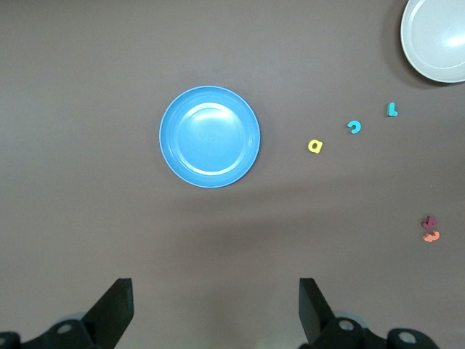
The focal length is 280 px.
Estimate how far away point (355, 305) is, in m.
0.627
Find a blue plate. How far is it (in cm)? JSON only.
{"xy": [209, 137], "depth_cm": 56.5}
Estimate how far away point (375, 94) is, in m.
0.546
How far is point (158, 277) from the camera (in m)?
0.632
